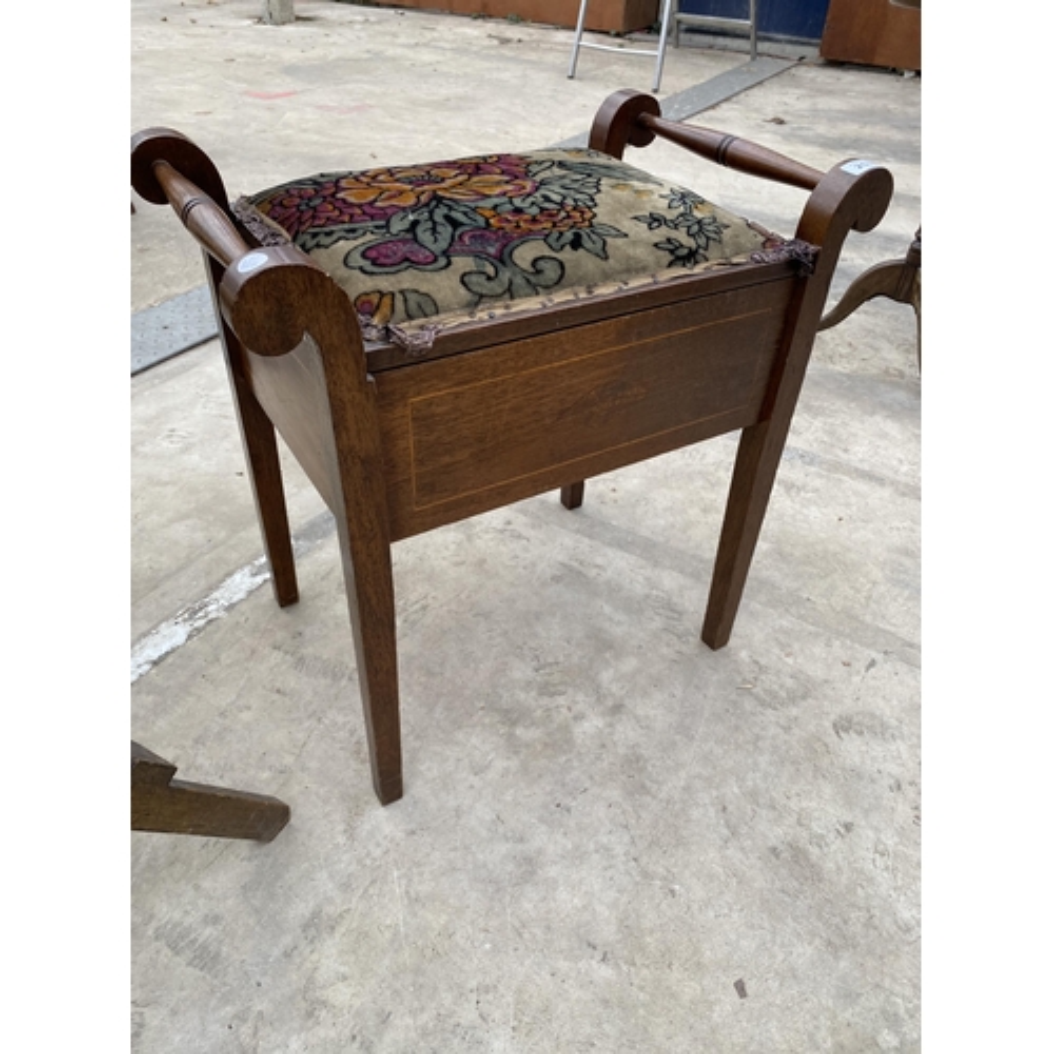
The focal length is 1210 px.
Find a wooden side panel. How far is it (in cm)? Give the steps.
Position in the image: (572, 403)
Edges: (386, 466), (783, 327)
Apparent size = √((783 - 386)² + (466 - 327)²) = 421 px
True size ≈ 36.2 cm
Distance from the camera = focal length × true size / apparent size = 1210 × 36.2 / 421 = 104.0 cm
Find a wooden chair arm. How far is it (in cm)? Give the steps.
Position in the image: (700, 142)
Edges: (597, 114), (821, 178)
Apparent size = √((821 - 597)² + (178 - 114)²) = 233 px
True size ≈ 24.9 cm
Distance from the camera = focal length × true size / apparent size = 1210 × 24.9 / 233 = 129.3 cm
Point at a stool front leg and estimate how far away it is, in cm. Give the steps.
Position in the image: (374, 648)
Edges: (359, 506), (391, 802)
Apparent size = √((391 - 359)² + (802 - 506)²) = 298 px
True size ≈ 26.2 cm
Distance from the camera = focal length × true size / apparent size = 1210 × 26.2 / 298 = 106.4 cm
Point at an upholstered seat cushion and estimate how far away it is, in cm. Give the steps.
Position in the image: (498, 235)
Edges: (258, 235), (793, 243)
Apparent size = √((793 - 258)² + (243 - 235)²) = 535 px
True size ≈ 45.4 cm
Distance from the camera = focal length × true size / apparent size = 1210 × 45.4 / 535 = 102.7 cm
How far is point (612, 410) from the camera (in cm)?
107.6
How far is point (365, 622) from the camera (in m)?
1.053
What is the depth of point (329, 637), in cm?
138.2
